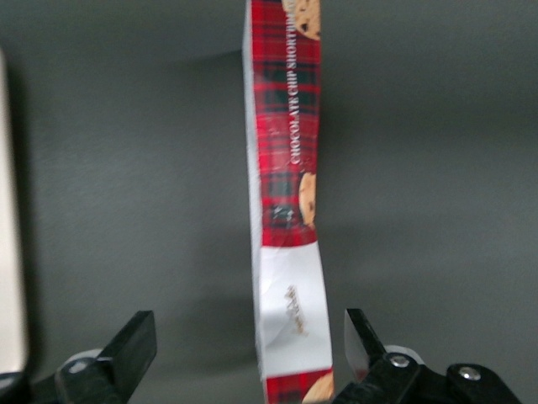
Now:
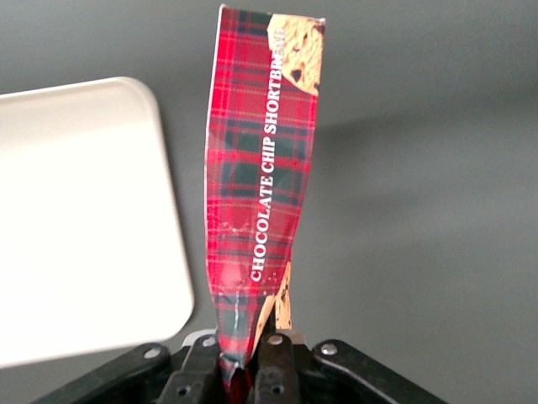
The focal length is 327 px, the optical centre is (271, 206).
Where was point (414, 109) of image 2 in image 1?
[369, 109]
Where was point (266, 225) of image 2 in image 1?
moved
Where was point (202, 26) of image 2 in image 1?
out of view
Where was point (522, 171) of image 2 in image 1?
[477, 193]
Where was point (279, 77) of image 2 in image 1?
moved
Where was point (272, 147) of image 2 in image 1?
moved
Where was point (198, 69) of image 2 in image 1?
[109, 20]
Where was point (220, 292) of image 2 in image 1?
moved
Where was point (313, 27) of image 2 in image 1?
moved
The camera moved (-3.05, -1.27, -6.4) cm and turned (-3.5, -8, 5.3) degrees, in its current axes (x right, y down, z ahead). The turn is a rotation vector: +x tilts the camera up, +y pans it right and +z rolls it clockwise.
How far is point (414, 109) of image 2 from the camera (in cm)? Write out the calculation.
Same point in image 1: (369, 109)
Lens distortion: small
Corrected for the turn = (369, 109) rotated by (3.5, 8, -5.3) degrees = (413, 69)
Disparity in y = 69 - 109 = -40 px
Pixels from centre = 69 - 206 = -137 px
Depth = (focal length * move down - pixels from centre * move ahead) / disparity = (327 * (-1.27) - (-137) * (-6.4)) / (-40) = (-415.29 - 876.8) / (-40) = -1292.09 / (-40) = 32.3 cm
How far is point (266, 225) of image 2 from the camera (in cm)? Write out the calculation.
Same point in image 1: it moved, so can't triangulate
Estimated depth: about 11.0 cm
